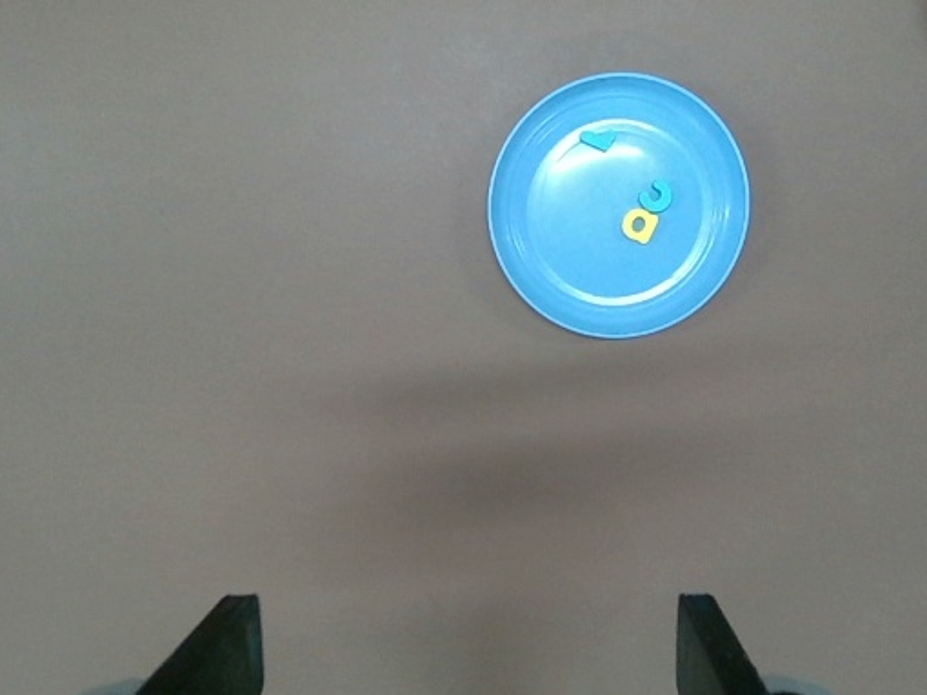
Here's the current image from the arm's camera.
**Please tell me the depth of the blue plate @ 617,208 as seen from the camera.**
0.547 metres

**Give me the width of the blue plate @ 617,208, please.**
0.195 metres

